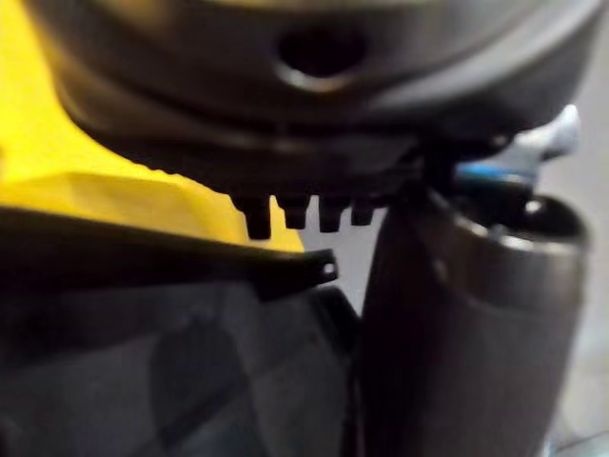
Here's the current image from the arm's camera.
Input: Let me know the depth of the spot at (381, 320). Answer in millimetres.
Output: Around 62 millimetres
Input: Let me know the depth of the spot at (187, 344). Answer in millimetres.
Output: Around 88 millimetres
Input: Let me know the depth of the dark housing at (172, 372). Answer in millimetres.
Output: Around 80 millimetres
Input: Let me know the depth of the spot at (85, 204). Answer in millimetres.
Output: Around 107 millimetres
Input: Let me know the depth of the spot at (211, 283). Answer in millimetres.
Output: Around 106 millimetres
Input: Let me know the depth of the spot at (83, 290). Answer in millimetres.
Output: Around 72 millimetres
